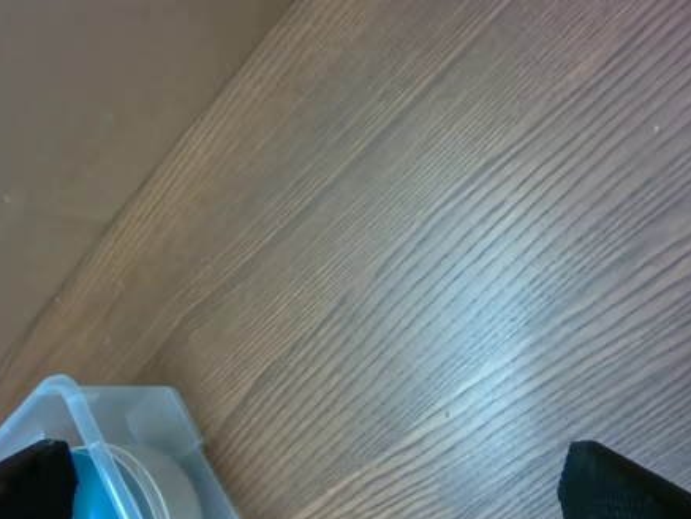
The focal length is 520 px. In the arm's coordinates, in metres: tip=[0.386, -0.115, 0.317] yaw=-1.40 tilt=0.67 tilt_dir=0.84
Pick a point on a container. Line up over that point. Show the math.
Container: at (127, 429)
Spot straight below the gripper: (500, 361)
Offset right in the picture ≈ -0.321 m
Offset up in the picture ≈ -0.072 m
Picture right, in the arm's axes = (cos(yaw), sin(yaw)) = (cos(-1.40), sin(-1.40)) = (0.170, -0.985)
Picture up, in the arm's axes = (-sin(yaw), cos(yaw)) = (0.985, 0.170)
Move = offset right × picture right + offset up × picture up = -0.321 × (0.170, -0.985) + (-0.072) × (0.985, 0.170) = (-0.125, 0.304) m
Target = tip + move = (0.386, -0.115) + (-0.125, 0.304) = (0.261, 0.189) m
Length of the move = √((-0.125)² + 0.304²) = 0.329 m
Lined up already (within 0.02 m)? 0.329 ≥ 0.02, so no
